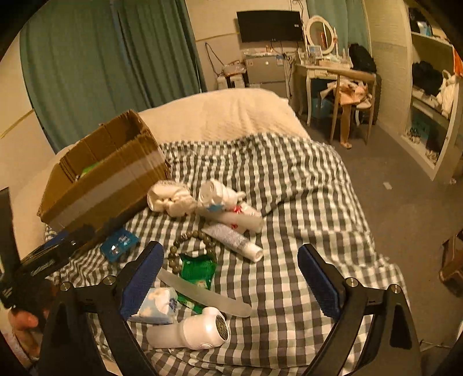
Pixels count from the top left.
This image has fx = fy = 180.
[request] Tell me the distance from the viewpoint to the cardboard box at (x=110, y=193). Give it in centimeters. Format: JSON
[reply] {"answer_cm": 25.8}
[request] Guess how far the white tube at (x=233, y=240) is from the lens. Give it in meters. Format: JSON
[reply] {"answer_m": 0.240}
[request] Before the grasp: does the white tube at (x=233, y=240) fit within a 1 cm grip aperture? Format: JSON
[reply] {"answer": false}
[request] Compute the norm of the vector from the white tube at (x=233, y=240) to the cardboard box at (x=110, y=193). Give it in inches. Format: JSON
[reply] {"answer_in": 8.8}
